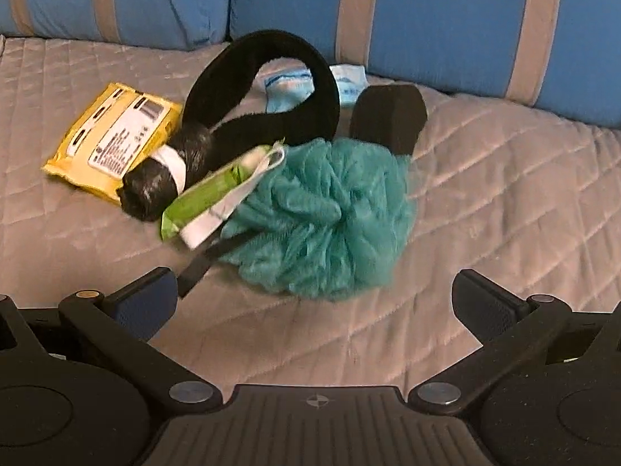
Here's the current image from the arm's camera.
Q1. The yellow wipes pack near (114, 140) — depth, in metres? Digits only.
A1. 0.360

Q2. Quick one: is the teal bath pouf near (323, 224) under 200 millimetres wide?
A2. Yes

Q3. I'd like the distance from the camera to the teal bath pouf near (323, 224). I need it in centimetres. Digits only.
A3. 24.6

